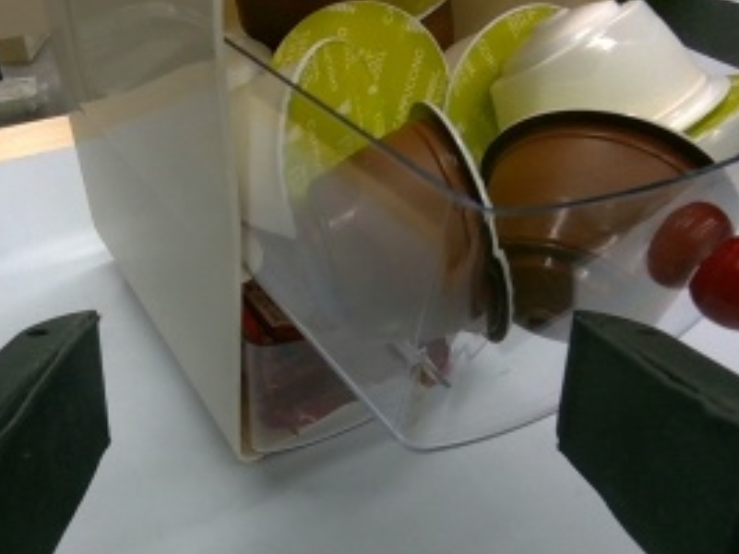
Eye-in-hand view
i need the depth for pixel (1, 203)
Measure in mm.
Pixel (1, 203) appears at a camera distance of 331 millimeters.
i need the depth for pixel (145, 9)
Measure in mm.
Pixel (145, 9) appears at a camera distance of 139 millimeters.
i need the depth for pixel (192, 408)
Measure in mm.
Pixel (192, 408) appears at a camera distance of 241 millimeters.
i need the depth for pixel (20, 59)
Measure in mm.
Pixel (20, 59) appears at a camera distance of 2045 millimeters.
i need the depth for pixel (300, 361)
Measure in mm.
Pixel (300, 361) appears at a camera distance of 181 millimeters.
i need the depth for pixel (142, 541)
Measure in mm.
Pixel (142, 541) appears at a camera distance of 197 millimeters.
